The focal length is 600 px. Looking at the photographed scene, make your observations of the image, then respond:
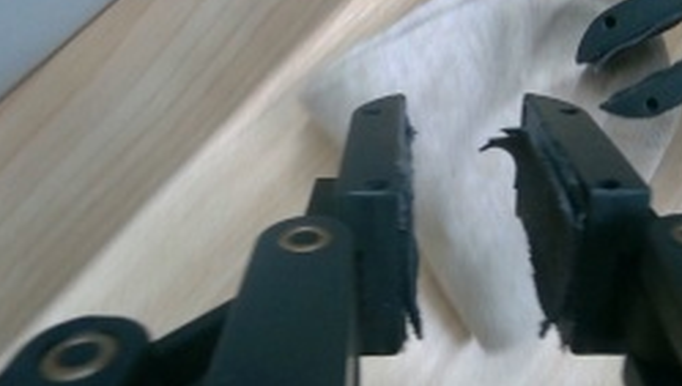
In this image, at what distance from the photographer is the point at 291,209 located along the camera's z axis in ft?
0.55

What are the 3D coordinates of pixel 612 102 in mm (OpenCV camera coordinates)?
(63, -21, 130)

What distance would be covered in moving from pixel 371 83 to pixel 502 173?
4.4 centimetres

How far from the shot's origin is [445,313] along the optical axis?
0.17 meters

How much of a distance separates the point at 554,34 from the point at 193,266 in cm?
12.1

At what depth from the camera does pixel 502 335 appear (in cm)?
16.3

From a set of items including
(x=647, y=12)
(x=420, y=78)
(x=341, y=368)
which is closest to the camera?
(x=341, y=368)

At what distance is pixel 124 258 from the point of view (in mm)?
161

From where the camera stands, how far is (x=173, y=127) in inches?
6.59

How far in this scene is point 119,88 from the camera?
16.7cm

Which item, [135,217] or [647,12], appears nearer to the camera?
[647,12]

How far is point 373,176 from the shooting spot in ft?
0.28

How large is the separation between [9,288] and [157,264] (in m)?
0.03

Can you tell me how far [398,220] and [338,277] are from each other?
0.63 inches

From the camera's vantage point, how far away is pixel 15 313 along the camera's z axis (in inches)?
6.16

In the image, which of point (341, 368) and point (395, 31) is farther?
point (395, 31)

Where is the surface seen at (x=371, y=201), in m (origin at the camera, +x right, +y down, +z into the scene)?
(0.004, 0.001, 0.082)

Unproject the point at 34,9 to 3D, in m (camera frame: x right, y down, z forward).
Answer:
(-0.067, -0.041, 0.138)

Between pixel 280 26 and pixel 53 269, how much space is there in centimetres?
8.7

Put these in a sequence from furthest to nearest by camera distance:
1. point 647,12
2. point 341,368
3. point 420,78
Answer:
point 420,78 > point 647,12 > point 341,368

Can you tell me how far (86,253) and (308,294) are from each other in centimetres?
11.0

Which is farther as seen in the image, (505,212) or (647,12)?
(505,212)

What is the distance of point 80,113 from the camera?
6.48 inches
